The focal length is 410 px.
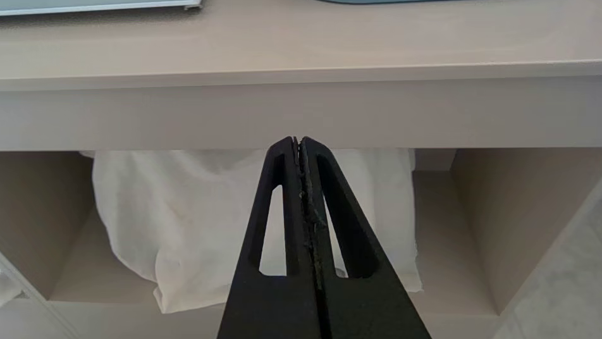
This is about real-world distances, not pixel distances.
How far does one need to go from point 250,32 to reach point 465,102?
21.8cm

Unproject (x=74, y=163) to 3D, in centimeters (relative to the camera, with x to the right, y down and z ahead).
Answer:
(-47.9, -1.3, 82.9)

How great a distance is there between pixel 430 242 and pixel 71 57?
692mm

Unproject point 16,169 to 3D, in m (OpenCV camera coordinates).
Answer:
(-0.486, -0.001, 0.660)

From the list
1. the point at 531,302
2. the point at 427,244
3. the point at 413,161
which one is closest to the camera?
the point at 413,161

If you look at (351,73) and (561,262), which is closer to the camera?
(351,73)

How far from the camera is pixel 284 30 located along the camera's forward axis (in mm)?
417

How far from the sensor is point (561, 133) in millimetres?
439

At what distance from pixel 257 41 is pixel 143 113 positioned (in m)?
0.14

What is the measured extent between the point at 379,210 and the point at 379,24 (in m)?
0.32

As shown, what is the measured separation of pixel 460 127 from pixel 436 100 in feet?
0.16

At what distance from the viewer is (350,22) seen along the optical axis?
0.42 meters

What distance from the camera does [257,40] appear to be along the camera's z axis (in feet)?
1.32

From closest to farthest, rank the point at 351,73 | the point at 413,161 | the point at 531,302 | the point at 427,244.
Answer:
the point at 351,73
the point at 413,161
the point at 427,244
the point at 531,302

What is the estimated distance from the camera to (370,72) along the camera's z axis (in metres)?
0.37

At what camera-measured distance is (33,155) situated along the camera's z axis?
0.69 metres

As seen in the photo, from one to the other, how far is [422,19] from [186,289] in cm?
57.0

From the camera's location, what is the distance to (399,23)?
0.42 m

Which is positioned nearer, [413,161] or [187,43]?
[187,43]

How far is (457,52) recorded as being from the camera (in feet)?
1.25

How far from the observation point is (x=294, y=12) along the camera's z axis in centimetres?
44.2

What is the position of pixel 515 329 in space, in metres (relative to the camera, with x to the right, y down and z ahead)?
(0.555, 0.415, 1.111)

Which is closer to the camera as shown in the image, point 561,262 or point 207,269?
point 207,269
